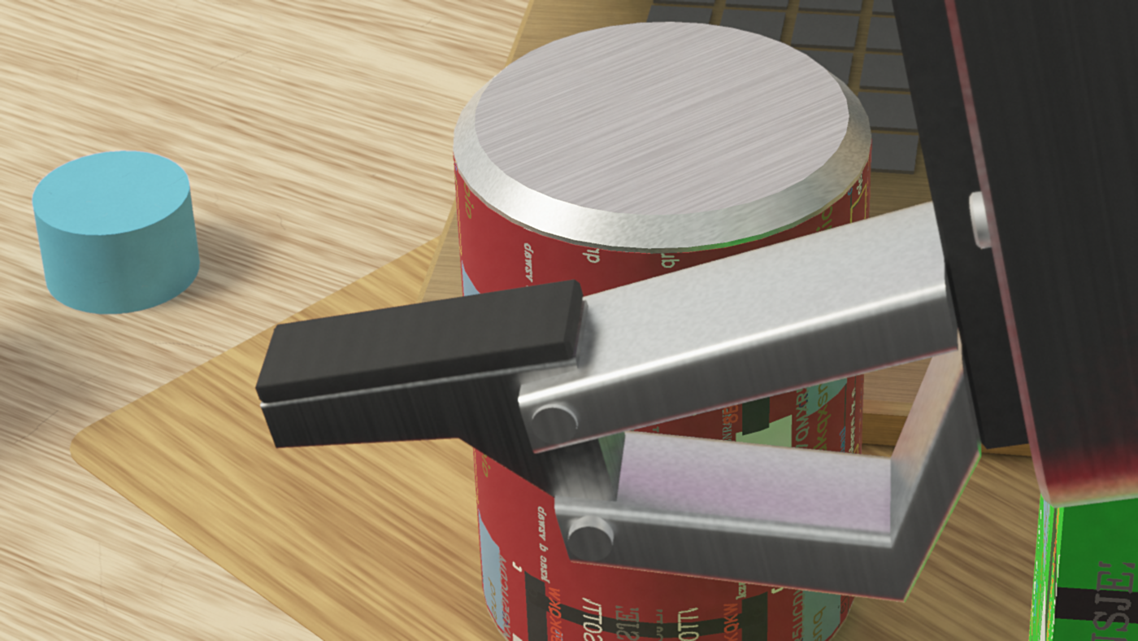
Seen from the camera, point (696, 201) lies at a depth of 46.9cm.
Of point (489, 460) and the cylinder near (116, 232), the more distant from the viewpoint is the cylinder near (116, 232).
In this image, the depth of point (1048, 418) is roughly 25.3cm.
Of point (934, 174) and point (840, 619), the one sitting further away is point (840, 619).
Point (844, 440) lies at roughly 51.2cm from the camera.
